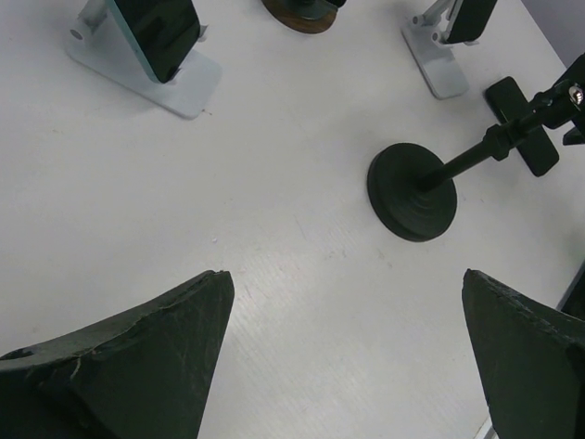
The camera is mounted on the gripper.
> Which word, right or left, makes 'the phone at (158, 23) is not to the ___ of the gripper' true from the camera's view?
right
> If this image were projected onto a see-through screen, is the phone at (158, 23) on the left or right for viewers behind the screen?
right
